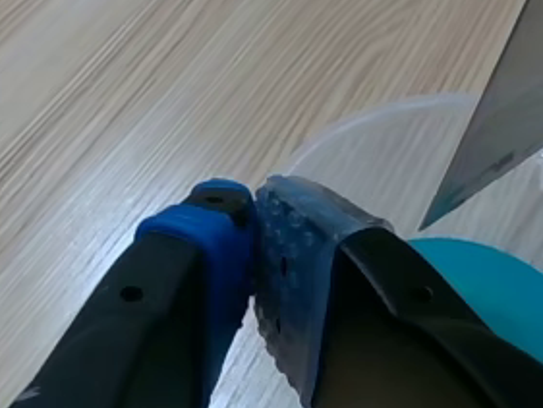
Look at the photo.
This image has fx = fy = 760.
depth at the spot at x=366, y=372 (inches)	4
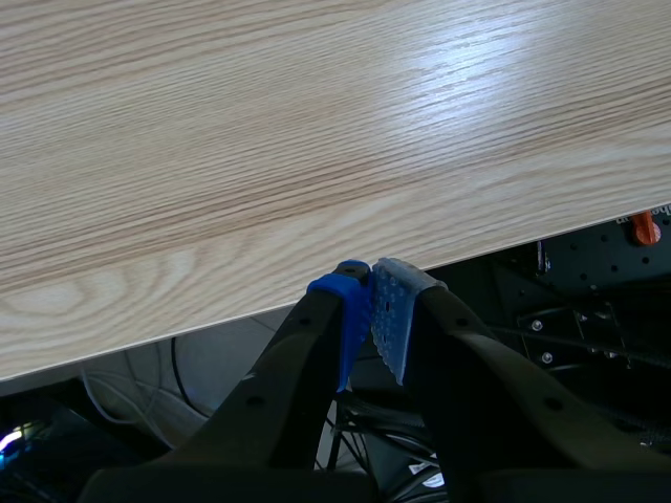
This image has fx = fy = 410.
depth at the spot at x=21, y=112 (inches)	7
